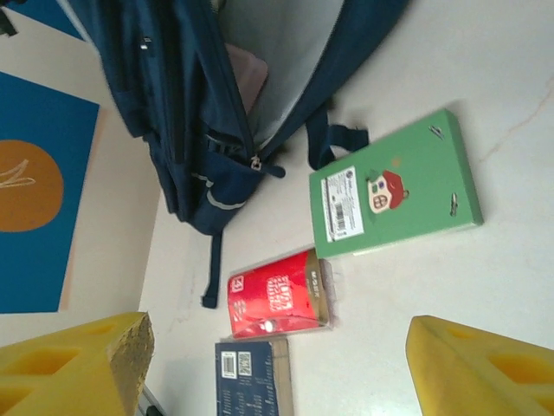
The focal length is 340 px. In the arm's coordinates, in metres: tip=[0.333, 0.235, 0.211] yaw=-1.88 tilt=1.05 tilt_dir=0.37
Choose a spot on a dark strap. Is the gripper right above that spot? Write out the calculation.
Dark strap: at (210, 296)
Where the gripper would land: (501, 315)
Error right in the image ≈ -0.352 m
Error up in the image ≈ 0.015 m
Image right, in the arm's axes = (cos(yaw), sin(yaw)) = (cos(-1.88), sin(-1.88)) = (-0.304, -0.953)
Image up, in the arm's axes = (-sin(yaw), cos(yaw)) = (0.953, -0.304)
Move = error right × image right + error up × image up = -0.352 × (-0.304, -0.953) + 0.015 × (0.953, -0.304) = (0.121, 0.331) m
Target = tip + move = (0.333, 0.235) + (0.121, 0.331) = (0.454, 0.566) m
Length of the move = √(0.121² + 0.331²) = 0.352 m
Lined up (within 0.02 m)? 0.352 ≥ 0.02, so no
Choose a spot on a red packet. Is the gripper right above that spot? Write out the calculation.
Red packet: at (275, 298)
Where the gripper would land: (501, 315)
Error right in the image ≈ -0.211 m
Error up in the image ≈ 0.012 m
Image right, in the arm's axes = (cos(yaw), sin(yaw)) = (cos(-1.88), sin(-1.88)) = (-0.304, -0.953)
Image up, in the arm's axes = (-sin(yaw), cos(yaw)) = (0.953, -0.304)
Move = error right × image right + error up × image up = -0.211 × (-0.304, -0.953) + 0.012 × (0.953, -0.304) = (0.076, 0.197) m
Target = tip + move = (0.333, 0.235) + (0.076, 0.197) = (0.409, 0.432) m
Length of the move = √(0.076² + 0.197²) = 0.211 m
Lined up (within 0.02 m)? 0.211 ≥ 0.02, so no
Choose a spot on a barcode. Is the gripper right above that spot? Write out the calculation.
Barcode: at (228, 355)
Where the gripper would land: (501, 315)
Error right in the image ≈ -0.300 m
Error up in the image ≈ -0.056 m
Image right, in the arm's axes = (cos(yaw), sin(yaw)) = (cos(-1.88), sin(-1.88)) = (-0.304, -0.953)
Image up, in the arm's axes = (-sin(yaw), cos(yaw)) = (0.953, -0.304)
Move = error right × image right + error up × image up = -0.300 × (-0.304, -0.953) + (-0.056) × (0.953, -0.304) = (0.038, 0.303) m
Target = tip + move = (0.333, 0.235) + (0.038, 0.303) = (0.371, 0.538) m
Length of the move = √(0.038² + 0.303²) = 0.305 m
Lined up (within 0.02 m)? 0.305 ≥ 0.02, so no
